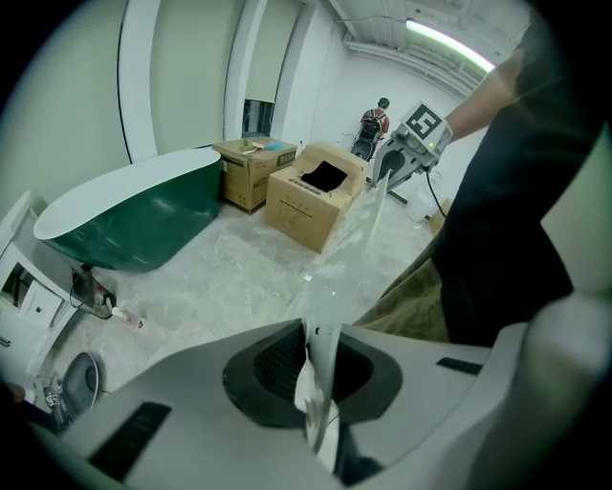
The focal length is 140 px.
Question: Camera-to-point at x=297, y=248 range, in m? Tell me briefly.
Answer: The camera is 1.41 metres from the point at x=297, y=248.

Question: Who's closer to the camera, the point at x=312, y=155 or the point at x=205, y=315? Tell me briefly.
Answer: The point at x=205, y=315, it seems.

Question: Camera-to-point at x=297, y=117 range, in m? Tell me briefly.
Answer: It's about 2.32 metres away.

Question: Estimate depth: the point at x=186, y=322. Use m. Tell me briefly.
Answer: Somewhere near 0.71 metres.

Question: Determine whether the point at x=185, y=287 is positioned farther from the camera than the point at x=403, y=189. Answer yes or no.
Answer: No

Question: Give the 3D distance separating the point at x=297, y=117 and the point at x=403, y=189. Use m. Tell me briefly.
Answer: Close to 3.07 metres.

